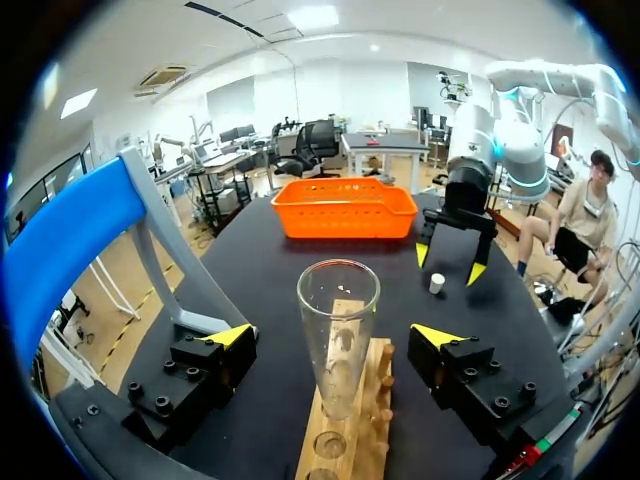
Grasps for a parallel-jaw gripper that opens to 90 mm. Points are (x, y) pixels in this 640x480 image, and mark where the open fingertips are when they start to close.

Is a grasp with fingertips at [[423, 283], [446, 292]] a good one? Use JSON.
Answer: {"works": true}

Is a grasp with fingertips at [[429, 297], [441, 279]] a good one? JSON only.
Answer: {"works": true}

